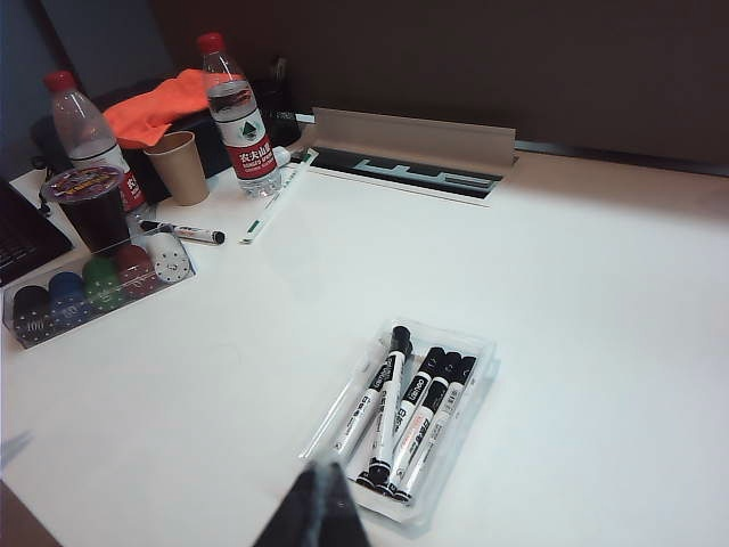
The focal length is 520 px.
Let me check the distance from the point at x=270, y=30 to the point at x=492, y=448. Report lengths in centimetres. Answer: 78.0
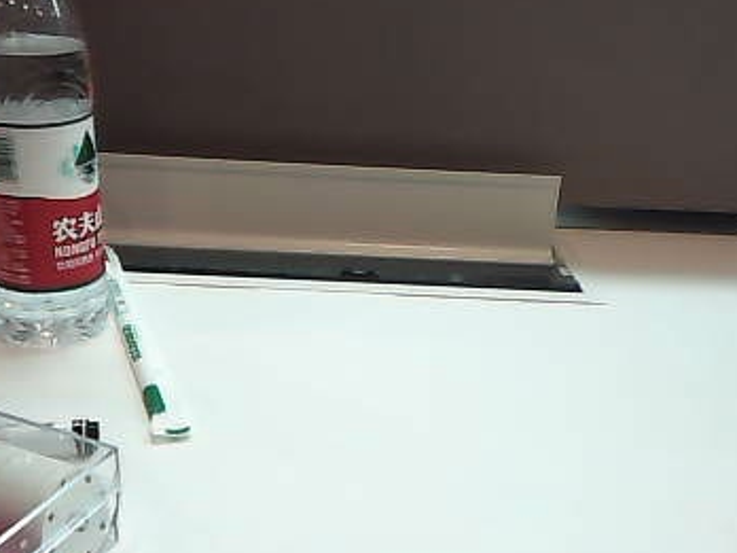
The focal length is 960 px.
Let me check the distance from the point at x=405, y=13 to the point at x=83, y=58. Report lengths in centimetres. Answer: 27.8
